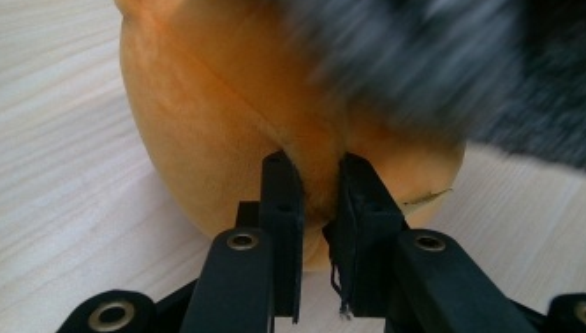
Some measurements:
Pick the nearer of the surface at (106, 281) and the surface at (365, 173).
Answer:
The closer one is the surface at (365, 173).
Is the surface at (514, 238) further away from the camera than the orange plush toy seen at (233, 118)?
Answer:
Yes.
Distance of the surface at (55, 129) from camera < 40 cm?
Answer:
Yes.
